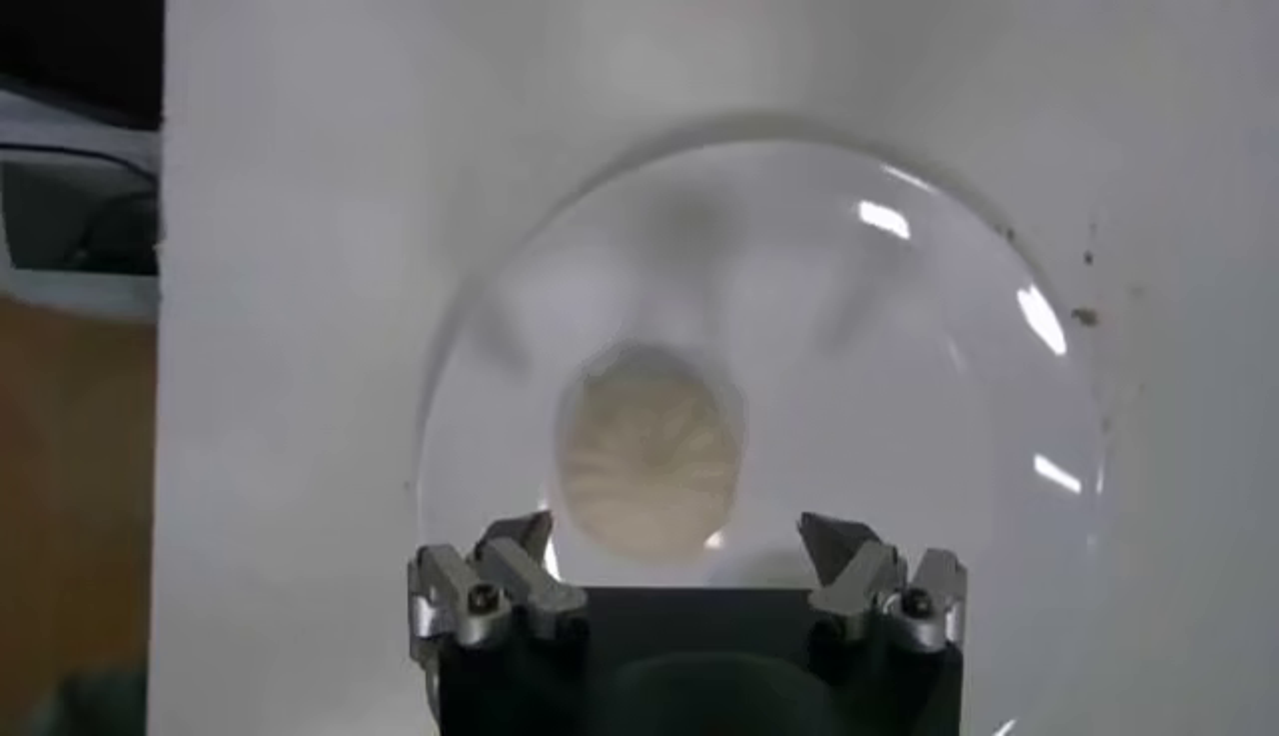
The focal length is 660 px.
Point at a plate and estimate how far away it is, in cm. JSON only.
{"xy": [774, 259], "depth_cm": 29.8}
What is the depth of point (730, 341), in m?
0.306
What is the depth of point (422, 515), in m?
0.294
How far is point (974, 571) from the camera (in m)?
0.318
